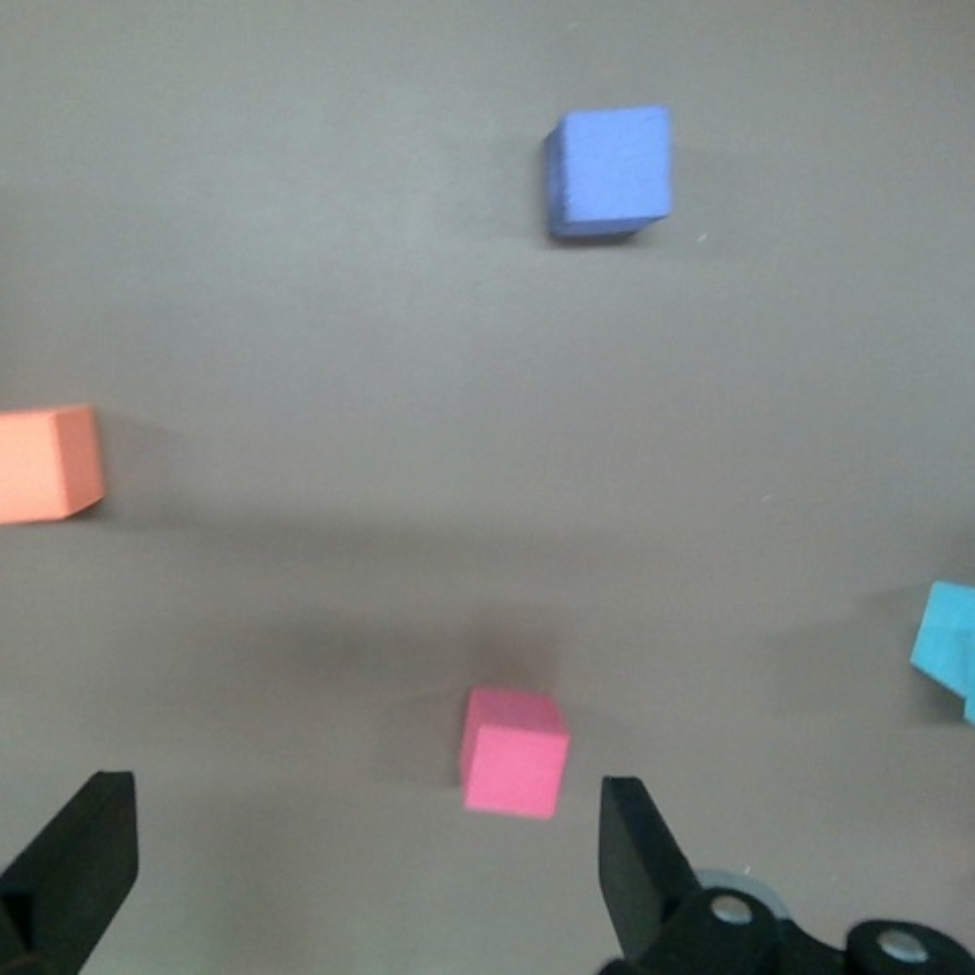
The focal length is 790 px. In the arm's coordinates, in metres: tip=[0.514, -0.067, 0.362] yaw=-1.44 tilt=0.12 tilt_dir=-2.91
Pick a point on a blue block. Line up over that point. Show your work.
Blue block: pixel (606, 153)
Where the gripper would land: (397, 473)
Error right in the picture ≈ 0.121 m
Error up in the picture ≈ 0.187 m
Picture right, in the arm's axes = (cos(yaw), sin(yaw)) = (cos(-1.44), sin(-1.44)) = (0.130, -0.991)
Picture up, in the arm's axes = (-sin(yaw), cos(yaw)) = (0.991, 0.130)
Move = error right · picture right + error up · picture up = 0.121 · (0.130, -0.991) + 0.187 · (0.991, 0.130) = (0.201, -0.096) m
New position = tip + move = (0.514, -0.067) + (0.201, -0.096) = (0.715, -0.163) m
Distance to move = √(0.201² + (-0.096)²) = 0.223 m
Lined up to begin with (within 0.02 m)? 0.223 ≥ 0.02, so no
